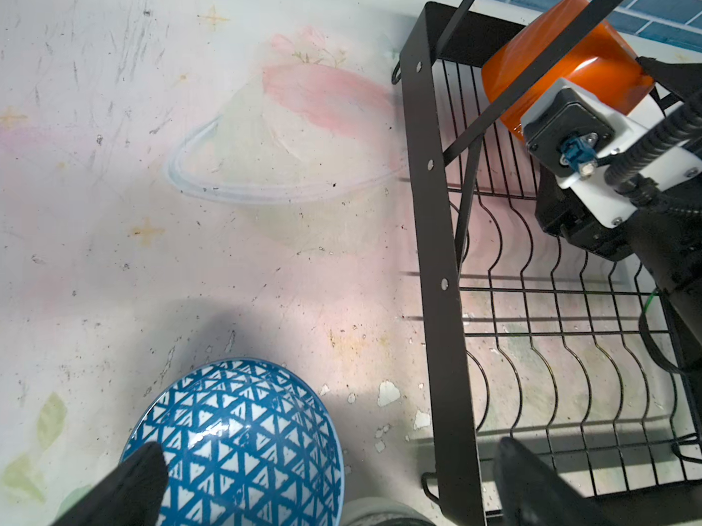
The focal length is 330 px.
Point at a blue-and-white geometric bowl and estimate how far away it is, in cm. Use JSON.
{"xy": [241, 424], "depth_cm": 22.2}
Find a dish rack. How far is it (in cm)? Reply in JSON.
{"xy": [530, 322], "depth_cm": 32.1}
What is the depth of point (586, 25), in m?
0.157
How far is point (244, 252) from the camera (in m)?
0.280
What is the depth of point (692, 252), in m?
0.167
